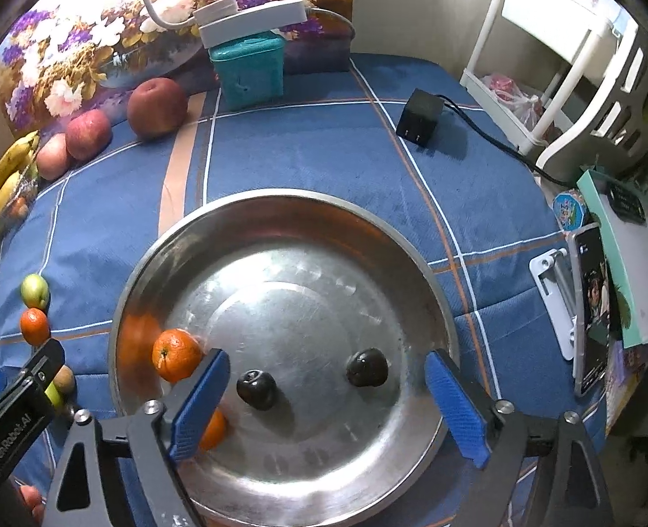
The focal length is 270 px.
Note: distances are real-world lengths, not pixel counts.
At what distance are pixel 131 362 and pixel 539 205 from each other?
43.3 cm

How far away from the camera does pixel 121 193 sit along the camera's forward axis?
21.9cm

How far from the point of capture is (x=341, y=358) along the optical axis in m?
0.17

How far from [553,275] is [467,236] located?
0.367ft

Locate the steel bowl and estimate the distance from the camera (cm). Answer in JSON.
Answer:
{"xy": [283, 205], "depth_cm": 18.9}

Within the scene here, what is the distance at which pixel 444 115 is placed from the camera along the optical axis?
11.47 inches

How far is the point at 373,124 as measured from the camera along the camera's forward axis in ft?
0.88

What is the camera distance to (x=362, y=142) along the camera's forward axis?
25.3 centimetres

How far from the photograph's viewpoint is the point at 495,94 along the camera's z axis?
0.33m

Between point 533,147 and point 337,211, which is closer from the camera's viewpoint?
point 337,211

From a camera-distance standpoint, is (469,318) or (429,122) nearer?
(469,318)

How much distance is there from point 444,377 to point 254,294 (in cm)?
14.0

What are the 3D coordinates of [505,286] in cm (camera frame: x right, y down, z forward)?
(16.1, 1.8, 19.9)

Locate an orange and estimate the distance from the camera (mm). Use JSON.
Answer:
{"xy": [176, 354], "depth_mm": 142}

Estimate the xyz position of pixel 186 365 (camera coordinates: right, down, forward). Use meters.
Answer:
(-0.086, 0.062, 0.143)

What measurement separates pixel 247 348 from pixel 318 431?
75 millimetres

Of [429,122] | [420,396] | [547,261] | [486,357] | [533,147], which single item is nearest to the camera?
[420,396]

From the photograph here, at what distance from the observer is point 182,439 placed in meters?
0.06

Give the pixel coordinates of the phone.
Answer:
(590,311)

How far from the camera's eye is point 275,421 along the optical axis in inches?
6.11

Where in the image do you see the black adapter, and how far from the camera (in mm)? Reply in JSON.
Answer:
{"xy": [419, 115], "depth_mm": 230}
